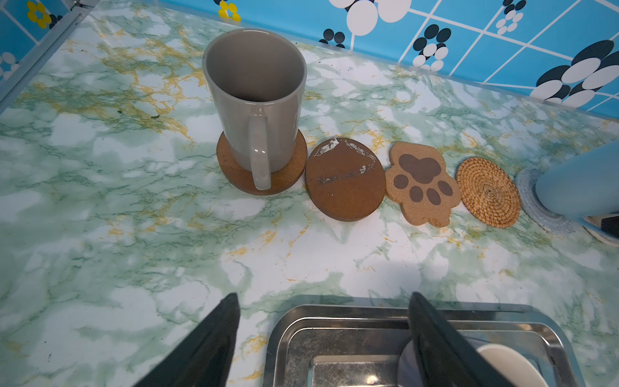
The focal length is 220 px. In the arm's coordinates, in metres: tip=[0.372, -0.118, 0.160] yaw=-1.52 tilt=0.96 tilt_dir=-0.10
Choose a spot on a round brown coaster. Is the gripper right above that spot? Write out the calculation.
Round brown coaster: at (288, 177)
Spot straight below the gripper: (289, 301)
Offset right in the picture ≈ -0.012 m
Offset up in the picture ≈ 0.127 m
Picture right, in the arm's axes = (cos(yaw), sin(yaw)) = (cos(-1.52), sin(-1.52)) = (0.051, -0.999)
Picture up, in the arm's axes = (-sin(yaw), cos(yaw)) = (0.999, 0.051)
Move = offset right × picture right + offset up × picture up = -0.012 × (0.051, -0.999) + 0.127 × (0.999, 0.051) = (0.126, 0.018) m
Goal = tip + move = (0.372, -0.118) + (0.126, 0.018) = (0.498, -0.100) m
Length of the move = √(0.126² + 0.018²) = 0.127 m
Lined up (within 0.02 m)? 0.127 ≥ 0.02, so no
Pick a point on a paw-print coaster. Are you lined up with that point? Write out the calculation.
Paw-print coaster: at (420, 187)
Spot straight below the gripper: (289, 301)
Offset right in the picture ≈ 0.173 m
Offset up in the picture ≈ 0.132 m
Picture right, in the arm's axes = (cos(yaw), sin(yaw)) = (cos(-1.52), sin(-1.52)) = (0.051, -0.999)
Picture up, in the arm's axes = (-sin(yaw), cos(yaw)) = (0.999, 0.051)
Move = offset right × picture right + offset up × picture up = 0.173 × (0.051, -0.999) + 0.132 × (0.999, 0.051) = (0.141, -0.166) m
Goal = tip + move = (0.372, -0.118) + (0.141, -0.166) = (0.513, -0.284) m
Length of the move = √(0.141² + (-0.166)²) = 0.218 m
Lined up (within 0.02 m)? 0.218 ≥ 0.02, so no
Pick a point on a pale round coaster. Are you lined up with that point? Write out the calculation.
Pale round coaster: at (529, 204)
Spot straight below the gripper: (289, 301)
Offset right in the picture ≈ 0.359 m
Offset up in the picture ≈ 0.121 m
Picture right, in the arm's axes = (cos(yaw), sin(yaw)) = (cos(-1.52), sin(-1.52)) = (0.051, -0.999)
Picture up, in the arm's axes = (-sin(yaw), cos(yaw)) = (0.999, 0.051)
Move = offset right × picture right + offset up × picture up = 0.359 × (0.051, -0.999) + 0.121 × (0.999, 0.051) = (0.139, -0.352) m
Goal = tip + move = (0.372, -0.118) + (0.139, -0.352) = (0.511, -0.470) m
Length of the move = √(0.139² + (-0.352)²) = 0.378 m
Lined up (within 0.02 m)? 0.378 ≥ 0.02, so no
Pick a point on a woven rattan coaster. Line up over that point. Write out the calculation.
Woven rattan coaster: at (489, 197)
Spot straight below the gripper: (289, 301)
Offset right in the picture ≈ 0.288 m
Offset up in the picture ≈ 0.127 m
Picture right, in the arm's axes = (cos(yaw), sin(yaw)) = (cos(-1.52), sin(-1.52)) = (0.051, -0.999)
Picture up, in the arm's axes = (-sin(yaw), cos(yaw)) = (0.999, 0.051)
Move = offset right × picture right + offset up × picture up = 0.288 × (0.051, -0.999) + 0.127 × (0.999, 0.051) = (0.142, -0.281) m
Goal = tip + move = (0.372, -0.118) + (0.142, -0.281) = (0.514, -0.399) m
Length of the move = √(0.142² + (-0.281)²) = 0.315 m
Lined up already (within 0.02 m)? 0.315 ≥ 0.02, so no
